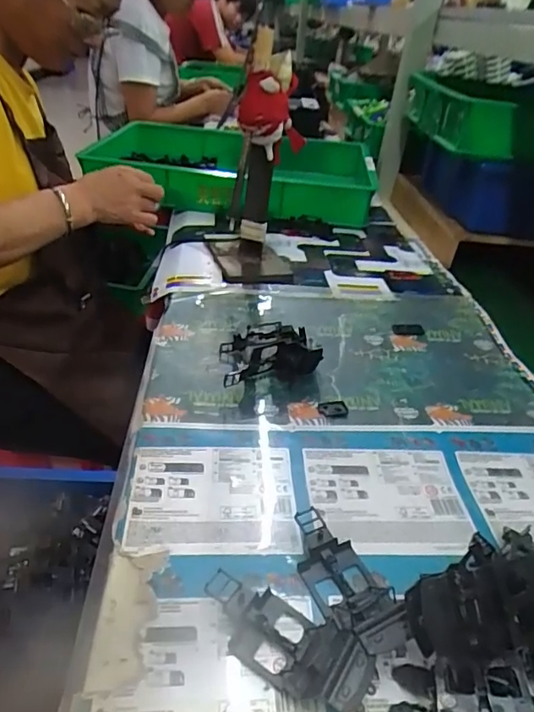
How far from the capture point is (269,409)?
521mm

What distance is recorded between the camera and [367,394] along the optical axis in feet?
1.838

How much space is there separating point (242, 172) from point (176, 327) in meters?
0.315

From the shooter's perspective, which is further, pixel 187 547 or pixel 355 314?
pixel 355 314

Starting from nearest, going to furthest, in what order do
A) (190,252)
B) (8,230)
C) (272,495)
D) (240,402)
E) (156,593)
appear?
(156,593) < (272,495) < (240,402) < (8,230) < (190,252)

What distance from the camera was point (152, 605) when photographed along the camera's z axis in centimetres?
34.2

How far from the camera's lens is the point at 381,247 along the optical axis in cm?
93.0

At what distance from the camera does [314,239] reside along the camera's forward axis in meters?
0.928

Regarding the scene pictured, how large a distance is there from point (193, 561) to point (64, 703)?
111mm

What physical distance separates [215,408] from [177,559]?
170mm

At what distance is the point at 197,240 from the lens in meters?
0.856

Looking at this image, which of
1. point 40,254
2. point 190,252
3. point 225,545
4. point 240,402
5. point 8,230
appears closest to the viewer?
point 225,545

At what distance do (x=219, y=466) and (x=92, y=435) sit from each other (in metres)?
0.391

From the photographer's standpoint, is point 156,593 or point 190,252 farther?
point 190,252

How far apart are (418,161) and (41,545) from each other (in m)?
1.078

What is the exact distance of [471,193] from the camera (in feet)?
2.809

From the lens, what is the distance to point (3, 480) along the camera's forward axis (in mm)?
621

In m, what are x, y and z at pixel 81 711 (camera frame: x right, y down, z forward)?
(-0.105, 0.201, 0.291)

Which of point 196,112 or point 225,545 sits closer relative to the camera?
point 225,545

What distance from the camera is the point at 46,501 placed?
1.946 ft

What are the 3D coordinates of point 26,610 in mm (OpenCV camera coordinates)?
(-217, 230, 463)

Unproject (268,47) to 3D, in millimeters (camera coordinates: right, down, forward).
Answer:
(2, -433, 721)

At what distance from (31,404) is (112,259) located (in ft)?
1.579
